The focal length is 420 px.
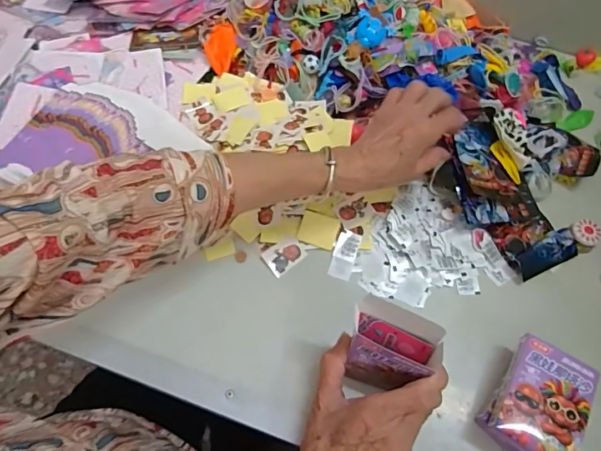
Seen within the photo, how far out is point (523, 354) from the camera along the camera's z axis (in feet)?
1.161

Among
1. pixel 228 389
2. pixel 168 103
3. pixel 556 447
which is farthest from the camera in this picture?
pixel 168 103

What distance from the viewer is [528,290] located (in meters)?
0.426

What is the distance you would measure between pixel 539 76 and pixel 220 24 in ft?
1.442

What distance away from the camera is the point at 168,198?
33.9cm

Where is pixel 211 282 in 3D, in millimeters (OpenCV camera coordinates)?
(-89, 58, 450)

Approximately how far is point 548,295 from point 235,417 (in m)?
0.337

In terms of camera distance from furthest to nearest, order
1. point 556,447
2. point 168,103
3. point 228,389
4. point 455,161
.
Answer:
point 168,103, point 455,161, point 228,389, point 556,447

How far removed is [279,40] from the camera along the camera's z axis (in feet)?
1.835

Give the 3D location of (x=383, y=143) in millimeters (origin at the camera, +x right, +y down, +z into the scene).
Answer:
(79, -77, 383)

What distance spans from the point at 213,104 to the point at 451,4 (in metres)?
0.375

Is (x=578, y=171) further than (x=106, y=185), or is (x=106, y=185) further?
(x=578, y=171)

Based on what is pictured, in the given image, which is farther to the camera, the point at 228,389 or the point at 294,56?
the point at 294,56

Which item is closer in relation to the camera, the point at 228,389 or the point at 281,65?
the point at 228,389

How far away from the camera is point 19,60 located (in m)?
0.573

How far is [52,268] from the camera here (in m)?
0.275

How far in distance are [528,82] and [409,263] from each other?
33.1cm

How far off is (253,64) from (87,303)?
364mm

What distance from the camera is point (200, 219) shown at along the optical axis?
349mm

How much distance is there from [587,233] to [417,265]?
196mm

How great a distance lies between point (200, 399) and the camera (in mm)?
392

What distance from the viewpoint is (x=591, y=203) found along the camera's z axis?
47.1cm

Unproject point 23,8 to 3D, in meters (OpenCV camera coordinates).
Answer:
(-0.386, -0.308, 0.634)
